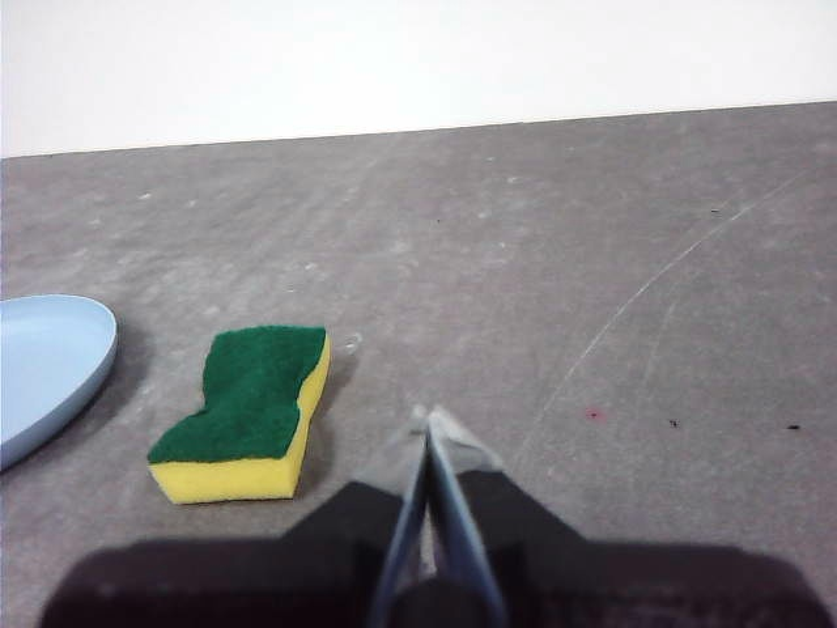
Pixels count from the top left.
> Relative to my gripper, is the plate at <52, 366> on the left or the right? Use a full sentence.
The plate at <52, 366> lies to the gripper's left.
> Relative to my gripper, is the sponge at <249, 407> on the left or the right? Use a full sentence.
The sponge at <249, 407> lies to the gripper's left.
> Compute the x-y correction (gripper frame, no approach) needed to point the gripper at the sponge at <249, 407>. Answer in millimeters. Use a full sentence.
In the tool frame, pointing the fingers straight at the sponge at <249, 407> calls for a shift of 90 mm left and 79 mm down.
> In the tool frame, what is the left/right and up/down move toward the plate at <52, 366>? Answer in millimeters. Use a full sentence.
To line the gripper up with the plate at <52, 366> in its own frame, it should move 253 mm left and 107 mm down.
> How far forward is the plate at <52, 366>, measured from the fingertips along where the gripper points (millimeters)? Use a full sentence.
Depth-wise, along the approach, the plate at <52, 366> lies in front of the fingers by 244 mm.
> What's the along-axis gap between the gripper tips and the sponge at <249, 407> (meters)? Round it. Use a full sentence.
Along the gripper's pointing direction, the sponge at <249, 407> lies ahead of the fingertips by 0.14 m.
